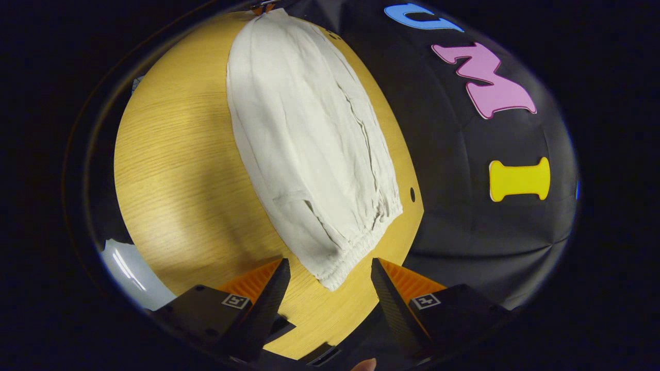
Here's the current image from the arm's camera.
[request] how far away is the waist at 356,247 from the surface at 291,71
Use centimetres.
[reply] 33.2
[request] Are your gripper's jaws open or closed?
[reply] Open
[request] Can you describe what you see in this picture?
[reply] A pale pair of pants or similar garment with an elastic waistband lies on a wooden table in front of your open gripper, with colourful letters on black fabric to the right.
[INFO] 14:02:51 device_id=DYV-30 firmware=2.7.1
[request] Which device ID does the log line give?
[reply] DYV-30
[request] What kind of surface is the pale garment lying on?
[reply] A light wooden tabletop
